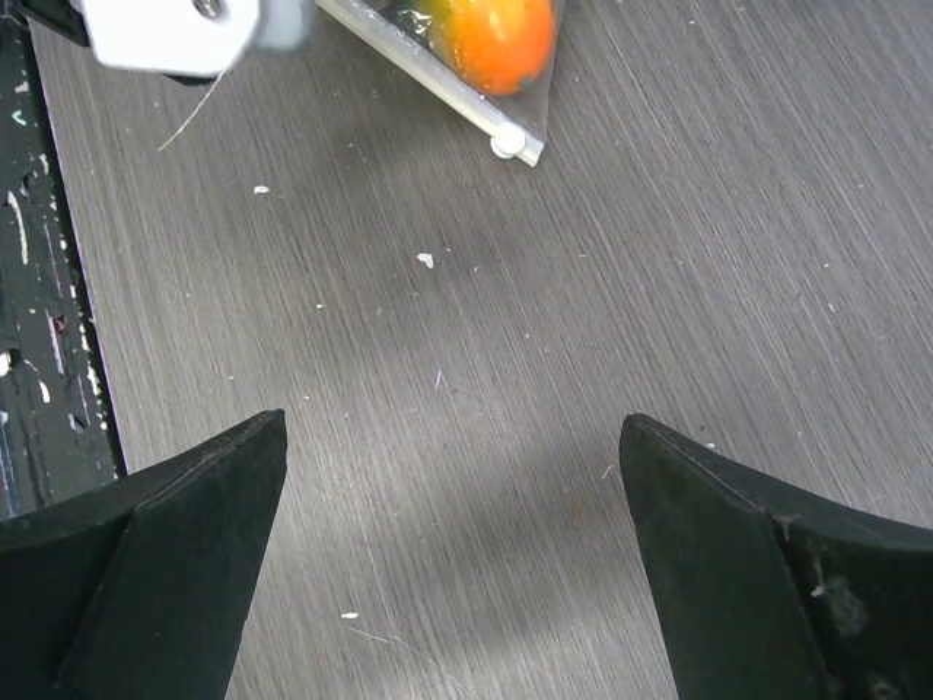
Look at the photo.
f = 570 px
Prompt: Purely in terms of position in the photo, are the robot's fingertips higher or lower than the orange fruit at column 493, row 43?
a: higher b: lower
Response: b

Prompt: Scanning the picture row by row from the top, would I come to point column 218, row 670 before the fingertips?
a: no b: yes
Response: a

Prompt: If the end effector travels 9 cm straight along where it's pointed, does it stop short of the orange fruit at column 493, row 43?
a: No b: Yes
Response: b

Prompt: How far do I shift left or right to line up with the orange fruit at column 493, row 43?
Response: 1.9 cm right

